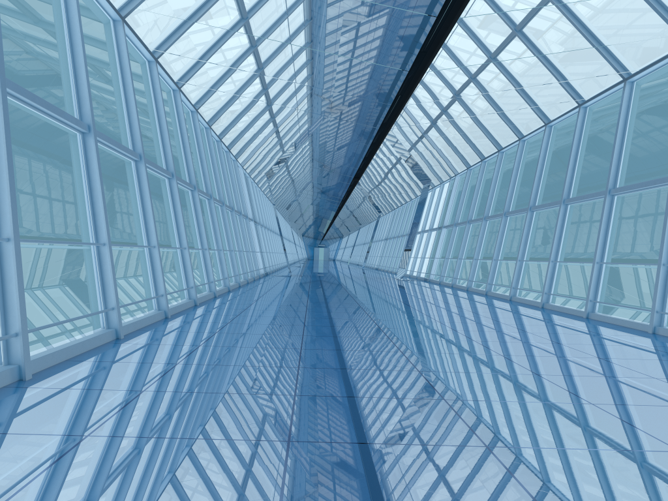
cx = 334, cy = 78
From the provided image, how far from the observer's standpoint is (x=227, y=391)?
376cm

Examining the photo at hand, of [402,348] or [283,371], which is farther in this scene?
[402,348]

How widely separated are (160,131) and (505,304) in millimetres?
8216

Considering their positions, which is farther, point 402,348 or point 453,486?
point 402,348

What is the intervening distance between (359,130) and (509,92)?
3.63 meters

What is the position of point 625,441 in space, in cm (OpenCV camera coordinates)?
(158, 196, 298)

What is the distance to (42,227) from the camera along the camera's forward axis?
2884 centimetres

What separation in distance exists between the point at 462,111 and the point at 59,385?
9.09 metres

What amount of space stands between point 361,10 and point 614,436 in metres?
4.72

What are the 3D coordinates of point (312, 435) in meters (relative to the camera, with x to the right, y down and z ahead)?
(-0.11, 1.87, 2.90)

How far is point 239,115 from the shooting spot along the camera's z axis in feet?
46.1

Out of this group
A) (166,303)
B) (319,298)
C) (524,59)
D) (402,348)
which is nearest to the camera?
(402,348)

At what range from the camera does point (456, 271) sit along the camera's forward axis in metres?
19.4

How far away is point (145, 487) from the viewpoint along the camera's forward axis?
2.20m

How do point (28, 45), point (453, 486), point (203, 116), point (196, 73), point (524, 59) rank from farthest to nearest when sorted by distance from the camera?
point (28, 45) > point (203, 116) > point (196, 73) > point (524, 59) > point (453, 486)

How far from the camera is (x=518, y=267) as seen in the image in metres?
13.8

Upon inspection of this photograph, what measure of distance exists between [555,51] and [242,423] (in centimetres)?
693

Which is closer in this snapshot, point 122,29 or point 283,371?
point 283,371

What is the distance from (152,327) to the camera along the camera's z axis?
6.73m

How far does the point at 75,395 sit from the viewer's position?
11.5 feet

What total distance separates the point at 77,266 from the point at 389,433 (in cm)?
2667

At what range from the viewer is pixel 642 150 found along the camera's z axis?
1433 inches

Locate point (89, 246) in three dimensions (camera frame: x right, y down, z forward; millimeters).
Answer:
(-11205, 7699, 25332)
